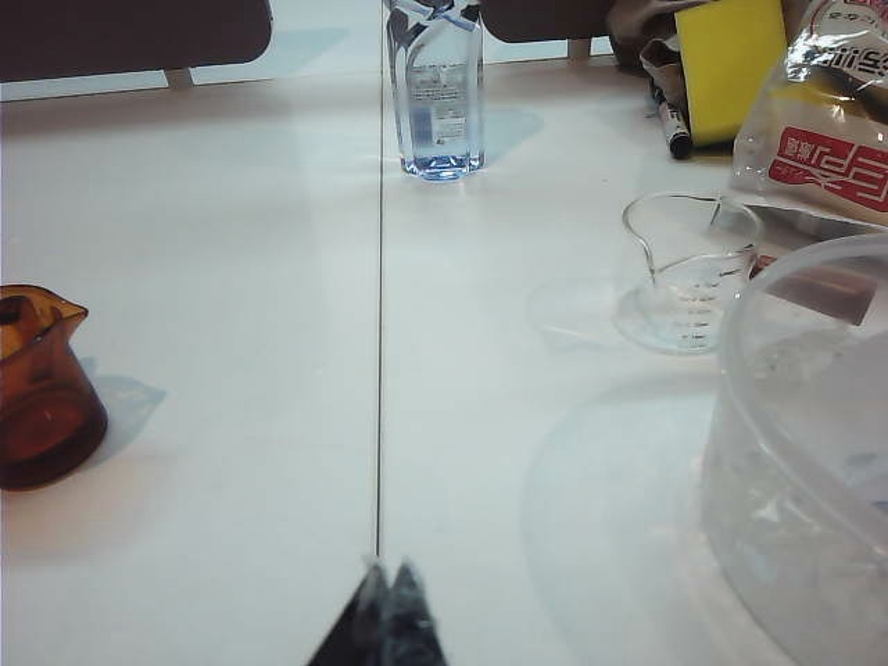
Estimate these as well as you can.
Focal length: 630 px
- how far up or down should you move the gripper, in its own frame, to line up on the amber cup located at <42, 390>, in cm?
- The gripper's vertical error to the amber cup located at <42, 390>, expressed in its own frame, is 6.1 centimeters down.
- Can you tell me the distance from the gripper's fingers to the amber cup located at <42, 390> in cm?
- Distance from the claw tips to the amber cup located at <42, 390> is estimated at 20.2 centimeters.
